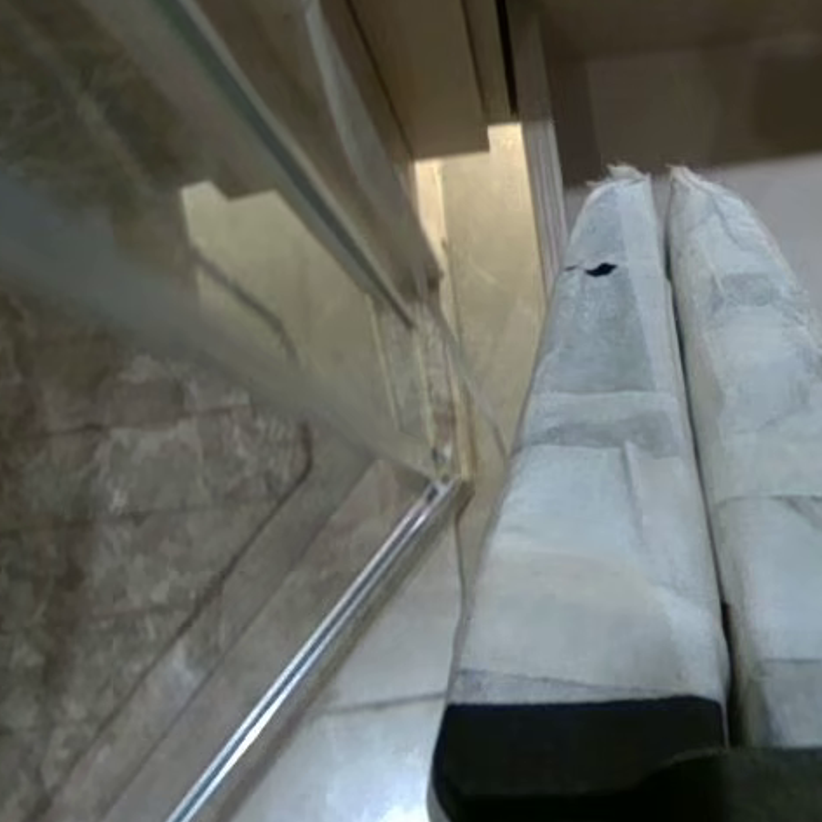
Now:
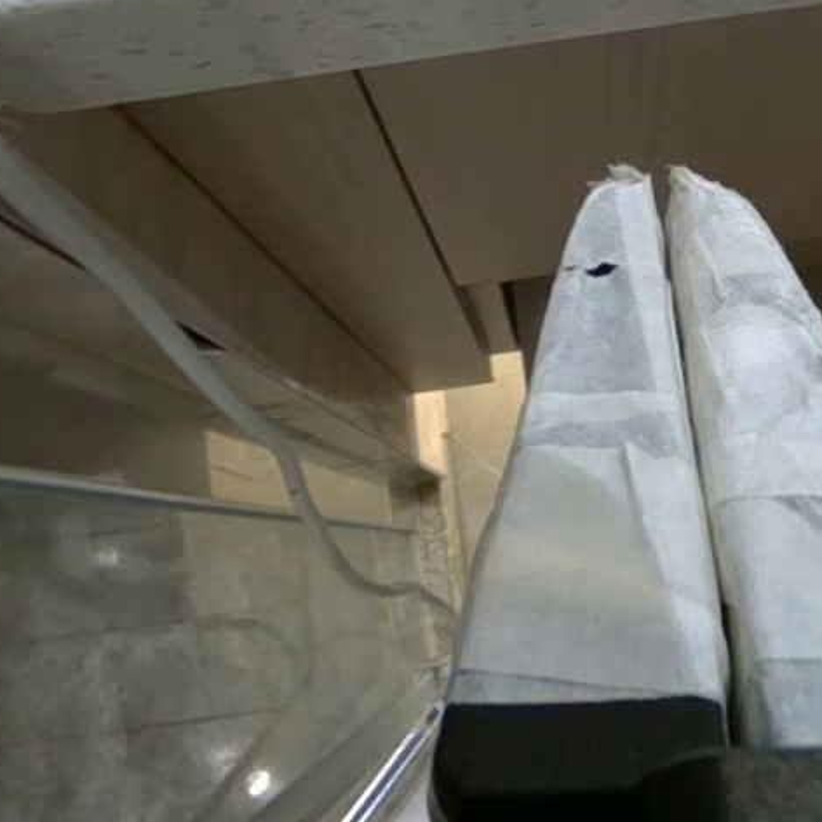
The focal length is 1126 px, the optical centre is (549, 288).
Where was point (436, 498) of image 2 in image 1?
[436, 296]
